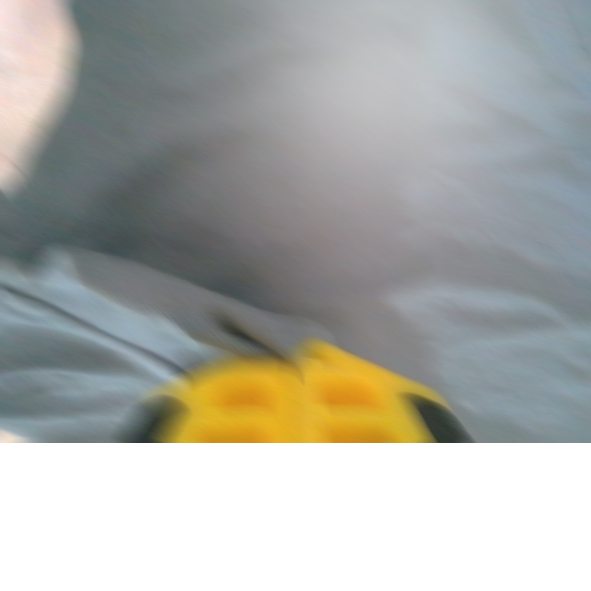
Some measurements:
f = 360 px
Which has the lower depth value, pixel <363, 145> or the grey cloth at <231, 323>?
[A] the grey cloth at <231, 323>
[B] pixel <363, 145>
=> A
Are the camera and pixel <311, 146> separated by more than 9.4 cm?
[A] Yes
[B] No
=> A
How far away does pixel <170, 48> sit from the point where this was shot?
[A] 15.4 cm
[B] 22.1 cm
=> A
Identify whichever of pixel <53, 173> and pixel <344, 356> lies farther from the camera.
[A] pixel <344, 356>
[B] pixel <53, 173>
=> B
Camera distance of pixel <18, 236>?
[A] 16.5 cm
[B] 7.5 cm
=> A
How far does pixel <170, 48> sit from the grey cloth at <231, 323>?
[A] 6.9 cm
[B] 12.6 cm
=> B
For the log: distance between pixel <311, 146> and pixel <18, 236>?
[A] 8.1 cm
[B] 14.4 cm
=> B
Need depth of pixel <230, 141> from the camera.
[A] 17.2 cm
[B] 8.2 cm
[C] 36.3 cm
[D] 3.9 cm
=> A
